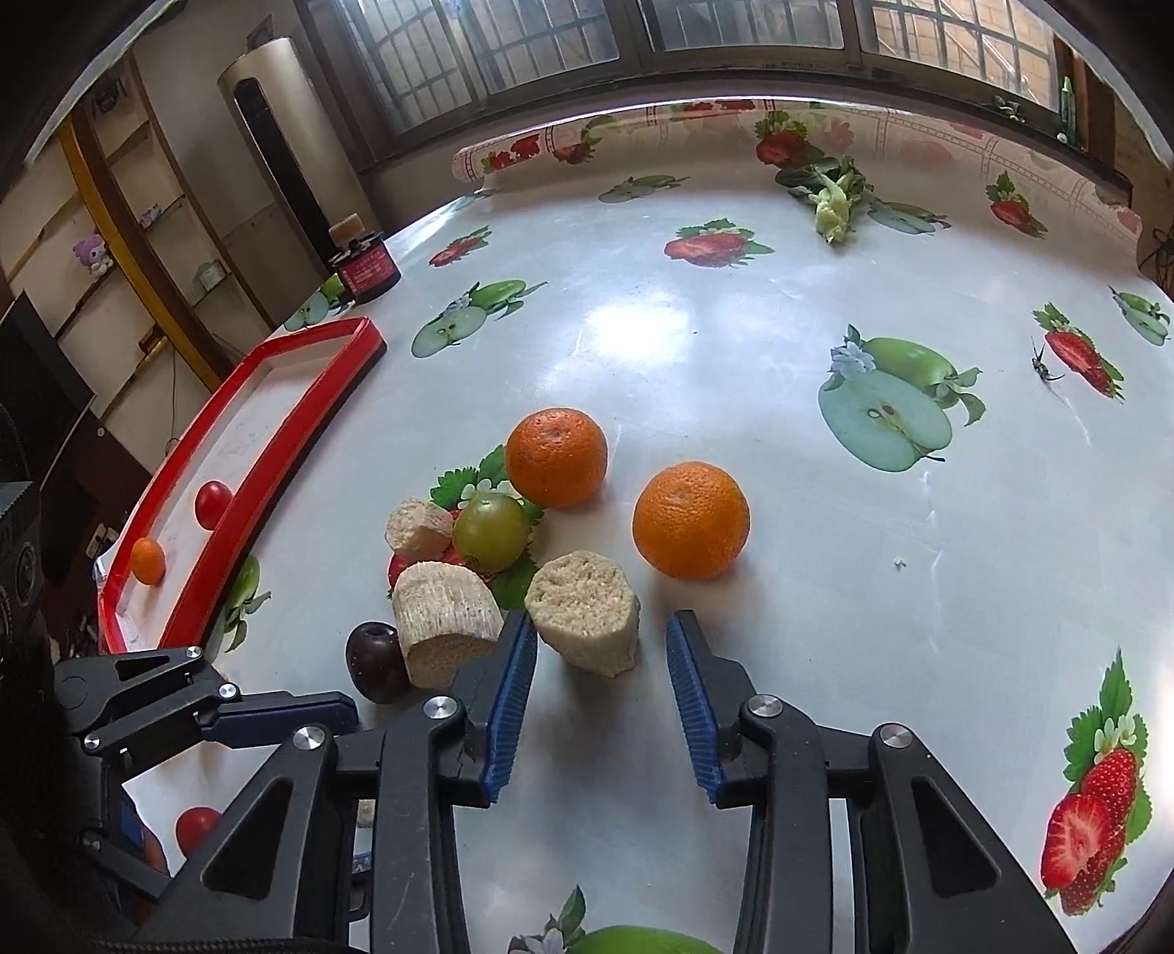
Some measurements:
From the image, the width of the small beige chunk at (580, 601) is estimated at 0.026 m.
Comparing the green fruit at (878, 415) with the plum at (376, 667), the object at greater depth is the green fruit.
